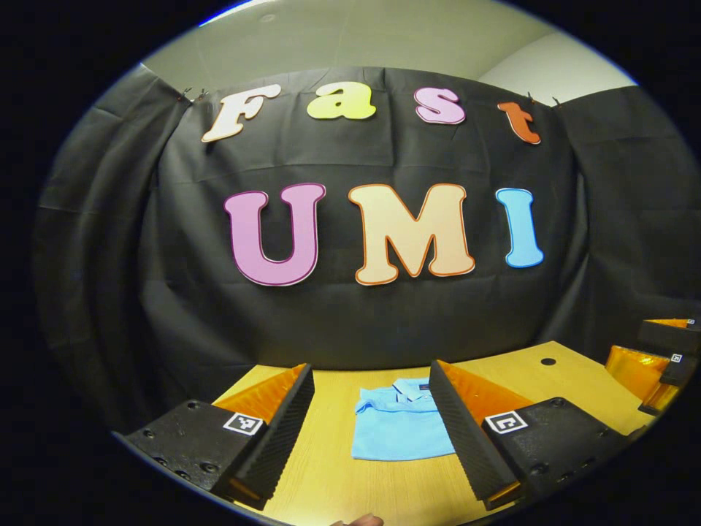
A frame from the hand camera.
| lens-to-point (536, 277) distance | 22 inches |
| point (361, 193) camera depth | 24 inches |
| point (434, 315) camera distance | 24 inches |
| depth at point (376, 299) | 24 inches |
